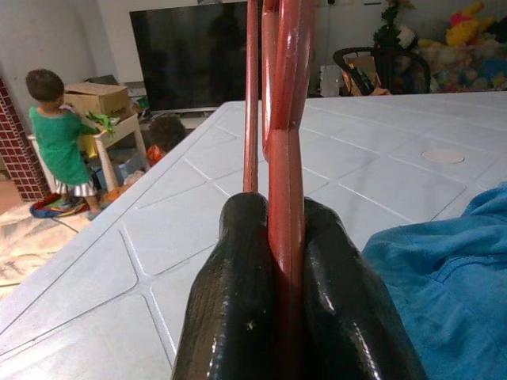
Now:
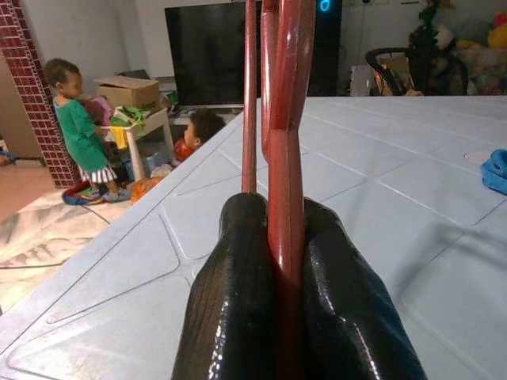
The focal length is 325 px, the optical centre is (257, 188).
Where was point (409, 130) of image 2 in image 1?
[371, 130]
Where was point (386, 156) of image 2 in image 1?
[348, 157]
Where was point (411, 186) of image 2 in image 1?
[370, 187]
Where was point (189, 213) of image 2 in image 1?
[150, 227]
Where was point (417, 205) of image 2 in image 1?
[375, 206]
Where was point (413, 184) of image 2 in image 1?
[373, 185]
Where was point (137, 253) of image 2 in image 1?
[93, 273]
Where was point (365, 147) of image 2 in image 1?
[328, 149]
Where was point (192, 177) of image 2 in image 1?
[154, 189]
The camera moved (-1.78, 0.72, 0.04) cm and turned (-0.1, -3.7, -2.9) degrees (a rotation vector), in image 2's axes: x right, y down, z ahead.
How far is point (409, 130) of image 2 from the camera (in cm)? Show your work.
Same point in image 1: (371, 130)
Lens distortion: small
With the camera's turn undone = (371, 130) rotated by (0.1, 3.7, 2.9) degrees = (398, 134)
Disparity in x = 398 - 409 = -11 px
Pixels from centre = 398 - 257 = 141 px
Depth = (focal length * move right - pixels from centre * move ahead) / disparity = (325 * (-1.78) - 141 * 0.04) / (-11) = (-578.5 - 5.64) / (-11) = -584.14 / (-11) = 53.1 cm
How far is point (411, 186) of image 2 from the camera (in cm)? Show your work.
Same point in image 1: (370, 187)
Lens distortion: small
With the camera's turn undone = (370, 187) rotated by (0.1, 3.7, 2.9) degrees = (394, 193)
Disparity in x = 394 - 411 = -17 px
Pixels from centre = 394 - 257 = 137 px
Depth = (focal length * move right - pixels from centre * move ahead) / disparity = (325 * (-1.78) - 137 * 0.04) / (-17) = (-578.5 - 5.48) / (-17) = -583.98 / (-17) = 34.4 cm
